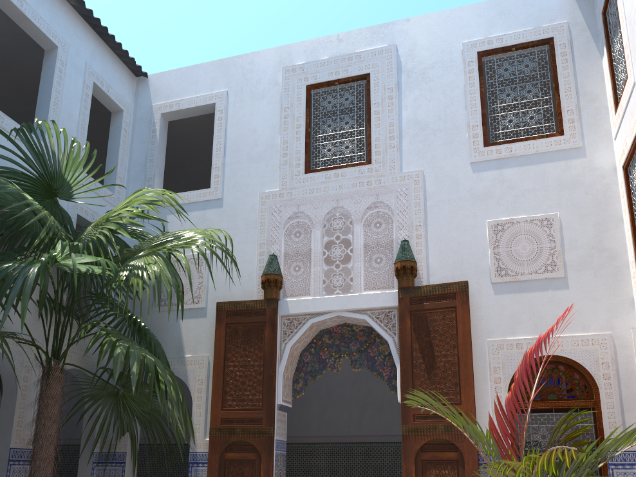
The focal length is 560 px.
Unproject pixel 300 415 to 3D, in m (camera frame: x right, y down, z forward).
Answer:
(-0.23, 2.39, 7.40)

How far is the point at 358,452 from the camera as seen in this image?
6983 millimetres

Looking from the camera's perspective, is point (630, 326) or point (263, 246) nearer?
point (630, 326)

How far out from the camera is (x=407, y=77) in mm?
5570

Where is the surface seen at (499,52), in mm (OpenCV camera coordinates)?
(1630, -1646, 5395)

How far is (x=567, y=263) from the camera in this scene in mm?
4460

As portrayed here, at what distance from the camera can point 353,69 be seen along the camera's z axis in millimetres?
5784

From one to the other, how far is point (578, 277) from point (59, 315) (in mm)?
3963

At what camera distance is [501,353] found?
14.2 feet

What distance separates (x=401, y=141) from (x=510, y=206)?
117 centimetres

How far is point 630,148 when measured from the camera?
423 cm

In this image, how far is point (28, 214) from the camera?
4.11 m

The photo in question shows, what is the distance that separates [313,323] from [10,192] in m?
2.50

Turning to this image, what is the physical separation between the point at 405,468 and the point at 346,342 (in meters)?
1.29

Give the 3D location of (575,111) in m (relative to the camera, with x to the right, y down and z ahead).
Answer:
(2.15, -1.05, 4.93)

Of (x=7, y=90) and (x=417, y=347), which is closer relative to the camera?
(x=417, y=347)

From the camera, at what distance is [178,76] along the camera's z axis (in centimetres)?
647

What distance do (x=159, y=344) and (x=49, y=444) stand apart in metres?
1.11

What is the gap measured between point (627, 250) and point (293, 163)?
2997 mm

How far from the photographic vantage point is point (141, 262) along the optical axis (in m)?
3.96

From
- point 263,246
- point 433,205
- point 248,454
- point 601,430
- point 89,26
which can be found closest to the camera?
point 601,430

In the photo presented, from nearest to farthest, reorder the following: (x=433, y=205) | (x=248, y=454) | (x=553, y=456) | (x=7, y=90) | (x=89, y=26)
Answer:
1. (x=553, y=456)
2. (x=248, y=454)
3. (x=433, y=205)
4. (x=89, y=26)
5. (x=7, y=90)

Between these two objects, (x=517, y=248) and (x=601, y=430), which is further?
(x=517, y=248)
